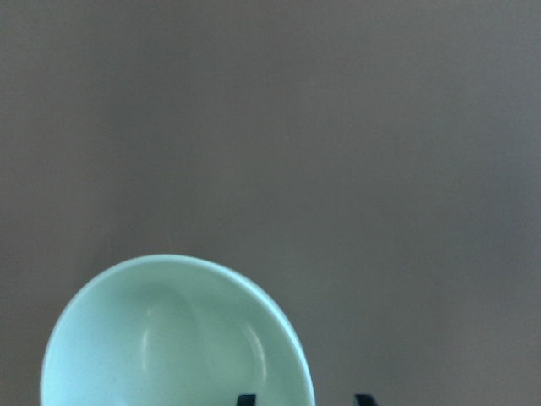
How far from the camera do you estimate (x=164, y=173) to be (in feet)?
0.829

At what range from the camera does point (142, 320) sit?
0.228 meters

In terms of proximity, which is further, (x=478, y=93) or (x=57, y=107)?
(x=57, y=107)

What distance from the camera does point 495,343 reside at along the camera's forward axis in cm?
20.9

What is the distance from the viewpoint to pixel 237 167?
0.242m

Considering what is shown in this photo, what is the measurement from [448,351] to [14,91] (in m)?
0.329

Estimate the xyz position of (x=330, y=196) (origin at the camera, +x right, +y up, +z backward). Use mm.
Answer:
(35, 3, -230)

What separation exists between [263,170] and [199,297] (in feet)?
0.276

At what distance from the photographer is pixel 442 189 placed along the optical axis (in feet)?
0.712

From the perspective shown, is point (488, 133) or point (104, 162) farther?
point (104, 162)

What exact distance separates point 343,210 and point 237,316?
0.286 feet

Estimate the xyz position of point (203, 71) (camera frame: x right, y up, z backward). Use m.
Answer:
(-0.043, 0.083, -0.249)

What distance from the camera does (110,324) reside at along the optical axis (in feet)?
0.725

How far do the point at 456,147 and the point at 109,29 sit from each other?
9.20 inches

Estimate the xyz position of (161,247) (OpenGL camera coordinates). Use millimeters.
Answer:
(-71, -29, -252)

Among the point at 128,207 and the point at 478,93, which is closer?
the point at 478,93

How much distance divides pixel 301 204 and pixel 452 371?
0.124 m

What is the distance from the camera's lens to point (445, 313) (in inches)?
8.46

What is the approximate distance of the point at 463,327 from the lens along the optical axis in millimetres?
213

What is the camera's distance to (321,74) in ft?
0.764
